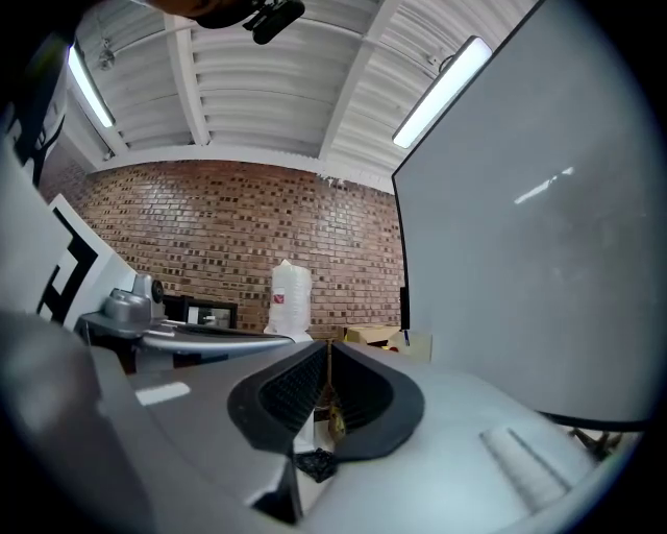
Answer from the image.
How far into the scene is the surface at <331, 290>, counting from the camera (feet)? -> 4.5 feet
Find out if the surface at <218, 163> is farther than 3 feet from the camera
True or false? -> true
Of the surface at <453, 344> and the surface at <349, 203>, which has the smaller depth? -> the surface at <453, 344>
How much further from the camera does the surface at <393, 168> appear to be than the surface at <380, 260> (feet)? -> 1.4 feet
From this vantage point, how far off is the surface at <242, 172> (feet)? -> 4.4 feet
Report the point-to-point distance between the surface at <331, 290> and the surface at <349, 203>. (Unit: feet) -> 3.1 feet
